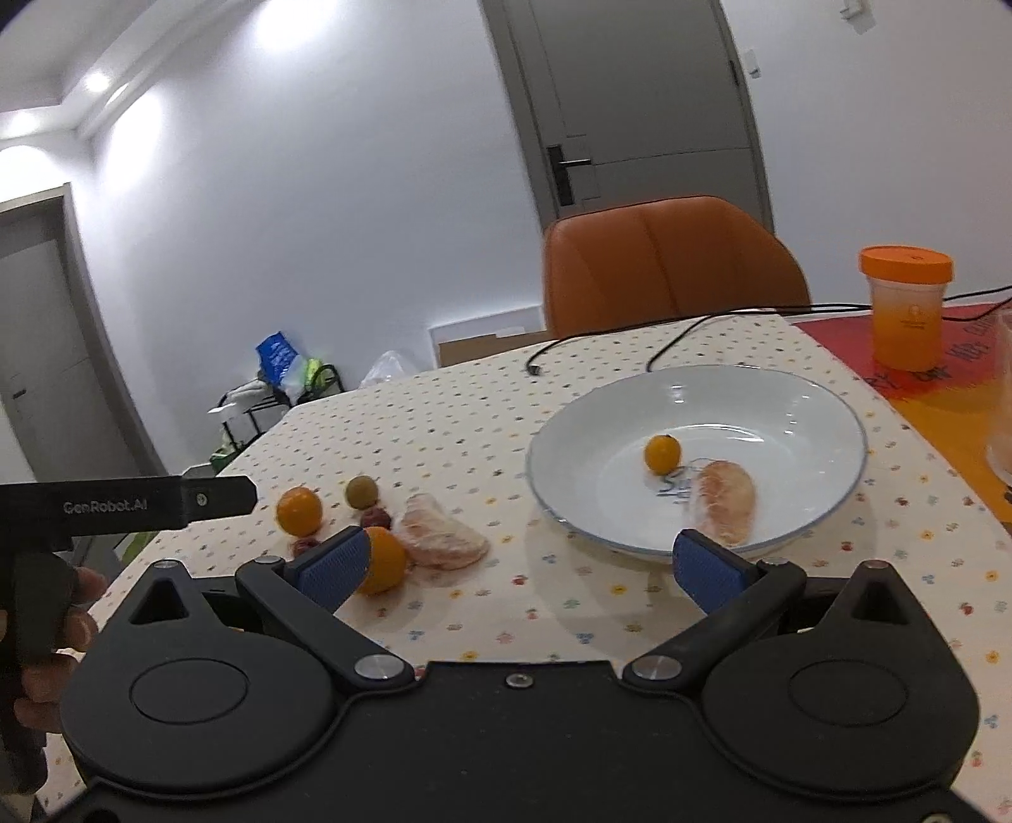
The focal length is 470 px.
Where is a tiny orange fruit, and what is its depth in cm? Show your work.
Pixel: (662, 455)
Opposite edges: (662, 435), (662, 476)
Apparent size = 476 - 435 = 41 px
Real size ≈ 2.6 cm
Depth = focal length × real size / apparent size = 470 × 2.6 / 41 = 29.8 cm
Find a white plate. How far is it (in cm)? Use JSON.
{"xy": [799, 441], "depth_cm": 26.8}
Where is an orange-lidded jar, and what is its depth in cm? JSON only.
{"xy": [908, 278], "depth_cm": 29.1}
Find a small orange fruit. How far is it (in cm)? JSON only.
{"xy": [300, 509], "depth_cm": 32.4}
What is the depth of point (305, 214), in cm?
169.1
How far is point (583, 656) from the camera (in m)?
0.19
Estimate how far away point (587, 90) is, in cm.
139.1
